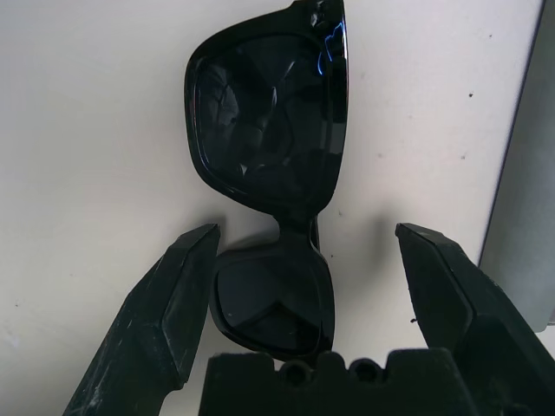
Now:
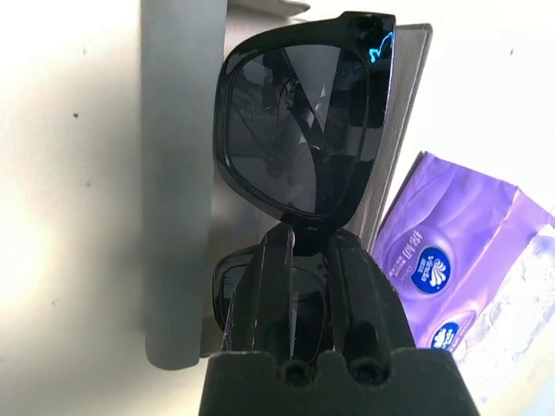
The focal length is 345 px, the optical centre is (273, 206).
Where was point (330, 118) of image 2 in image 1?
moved
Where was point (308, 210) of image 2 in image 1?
moved
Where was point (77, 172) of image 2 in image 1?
[465, 149]
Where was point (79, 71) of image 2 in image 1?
[491, 60]
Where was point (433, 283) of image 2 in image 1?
out of view
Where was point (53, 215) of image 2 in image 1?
[440, 186]
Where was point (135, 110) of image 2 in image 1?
[522, 88]
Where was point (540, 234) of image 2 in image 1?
out of view
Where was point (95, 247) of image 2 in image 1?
[459, 214]
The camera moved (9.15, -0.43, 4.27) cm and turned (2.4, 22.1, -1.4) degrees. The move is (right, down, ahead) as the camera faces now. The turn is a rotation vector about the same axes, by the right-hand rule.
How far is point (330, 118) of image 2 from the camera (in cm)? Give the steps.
Match in image 1: it moved, so can't triangulate
Estimated depth ~ 10.5 cm
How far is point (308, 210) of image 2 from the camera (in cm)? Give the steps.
Match in image 1: it moved, so can't triangulate
Estimated depth ~ 11.7 cm
